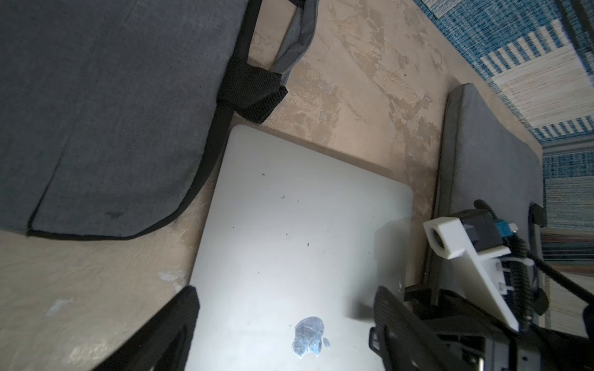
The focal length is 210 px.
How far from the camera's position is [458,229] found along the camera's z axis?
197mm

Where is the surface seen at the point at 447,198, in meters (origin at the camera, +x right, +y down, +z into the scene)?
(0.225, 0.024, 0.292)

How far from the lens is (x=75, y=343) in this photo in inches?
5.12

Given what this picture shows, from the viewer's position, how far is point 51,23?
0.12 m

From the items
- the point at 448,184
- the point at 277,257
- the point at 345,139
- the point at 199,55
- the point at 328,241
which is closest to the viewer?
the point at 199,55

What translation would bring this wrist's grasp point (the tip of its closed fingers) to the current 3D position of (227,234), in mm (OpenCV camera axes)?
(-50, -10, 72)

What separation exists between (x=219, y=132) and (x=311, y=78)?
0.13 m

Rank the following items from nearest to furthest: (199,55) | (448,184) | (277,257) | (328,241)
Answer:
(199,55) → (277,257) → (328,241) → (448,184)

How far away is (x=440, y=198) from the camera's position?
30.3 centimetres

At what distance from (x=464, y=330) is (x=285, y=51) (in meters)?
0.28

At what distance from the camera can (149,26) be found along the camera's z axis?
14.2 centimetres

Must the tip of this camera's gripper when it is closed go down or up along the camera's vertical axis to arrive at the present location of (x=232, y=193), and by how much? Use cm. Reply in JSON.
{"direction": "up", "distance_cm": 4.1}

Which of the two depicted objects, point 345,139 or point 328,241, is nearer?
point 328,241

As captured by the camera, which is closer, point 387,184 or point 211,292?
point 211,292

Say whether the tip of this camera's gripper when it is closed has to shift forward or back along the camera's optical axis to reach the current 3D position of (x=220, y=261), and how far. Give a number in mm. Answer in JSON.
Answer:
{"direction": "forward", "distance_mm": 69}

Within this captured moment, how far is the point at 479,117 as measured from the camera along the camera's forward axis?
0.33 meters

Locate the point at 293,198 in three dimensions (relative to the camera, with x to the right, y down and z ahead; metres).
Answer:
(0.004, 0.015, 0.195)

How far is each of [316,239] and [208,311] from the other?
0.11 meters

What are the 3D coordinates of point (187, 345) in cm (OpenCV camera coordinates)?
(-4.2, 6.5, 8.7)

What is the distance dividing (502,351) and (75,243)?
0.30 metres

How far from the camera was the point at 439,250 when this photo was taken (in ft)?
0.68

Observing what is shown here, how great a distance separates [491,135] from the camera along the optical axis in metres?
0.34

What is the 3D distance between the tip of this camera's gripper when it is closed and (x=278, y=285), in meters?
0.09

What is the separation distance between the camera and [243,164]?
0.580 feet

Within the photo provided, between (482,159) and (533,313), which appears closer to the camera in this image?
(533,313)

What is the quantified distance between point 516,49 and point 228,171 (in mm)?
595

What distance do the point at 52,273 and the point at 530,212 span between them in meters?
0.65
